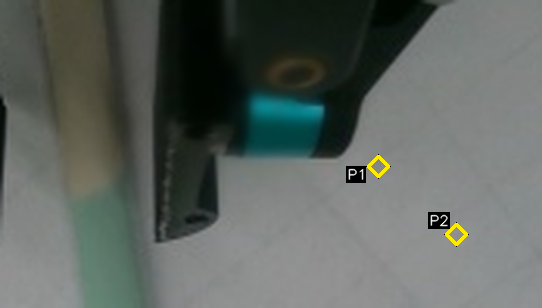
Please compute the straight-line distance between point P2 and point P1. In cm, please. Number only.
2.2
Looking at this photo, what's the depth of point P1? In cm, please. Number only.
12.4
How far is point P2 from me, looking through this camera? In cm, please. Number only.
13.3
